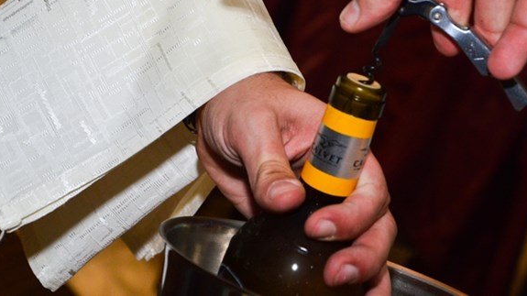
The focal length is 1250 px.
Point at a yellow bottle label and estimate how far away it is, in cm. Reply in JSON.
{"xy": [338, 153], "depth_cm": 56.8}
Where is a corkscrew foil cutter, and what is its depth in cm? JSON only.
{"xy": [404, 8], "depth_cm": 60.2}
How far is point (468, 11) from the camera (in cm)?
68.1
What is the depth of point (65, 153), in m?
0.649
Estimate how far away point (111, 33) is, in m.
0.666
